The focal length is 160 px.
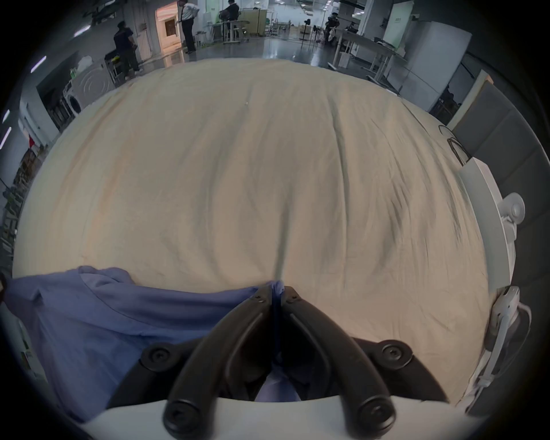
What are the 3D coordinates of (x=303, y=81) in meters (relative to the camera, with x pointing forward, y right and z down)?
(0.240, 0.056, -0.272)

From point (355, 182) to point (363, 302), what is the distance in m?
0.107

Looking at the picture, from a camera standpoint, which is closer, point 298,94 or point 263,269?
point 263,269

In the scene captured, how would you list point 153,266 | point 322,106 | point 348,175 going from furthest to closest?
point 322,106, point 348,175, point 153,266

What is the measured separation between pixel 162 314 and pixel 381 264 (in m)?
0.180

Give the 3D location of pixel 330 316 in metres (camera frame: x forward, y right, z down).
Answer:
(0.098, 0.039, 0.067)

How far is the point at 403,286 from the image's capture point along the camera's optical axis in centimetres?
10.7

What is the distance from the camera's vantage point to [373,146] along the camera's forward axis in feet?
0.564

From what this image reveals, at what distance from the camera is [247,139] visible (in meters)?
0.154

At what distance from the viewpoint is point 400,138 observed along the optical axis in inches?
7.72

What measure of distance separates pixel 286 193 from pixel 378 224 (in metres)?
0.088

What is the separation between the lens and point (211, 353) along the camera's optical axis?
0.045 m

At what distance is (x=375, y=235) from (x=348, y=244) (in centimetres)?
3.1

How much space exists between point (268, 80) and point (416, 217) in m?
0.321

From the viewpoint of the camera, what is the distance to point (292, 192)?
0.133 m

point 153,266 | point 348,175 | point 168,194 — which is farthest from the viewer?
point 348,175

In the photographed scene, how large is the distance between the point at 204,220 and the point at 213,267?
0.037 meters

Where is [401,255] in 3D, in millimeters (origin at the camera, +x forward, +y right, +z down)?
(118, 116, 32)

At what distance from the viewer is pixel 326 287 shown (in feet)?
0.347

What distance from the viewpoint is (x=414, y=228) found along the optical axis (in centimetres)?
13.1

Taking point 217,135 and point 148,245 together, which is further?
point 217,135

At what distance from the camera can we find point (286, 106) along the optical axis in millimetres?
187

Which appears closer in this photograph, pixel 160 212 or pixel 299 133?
pixel 160 212
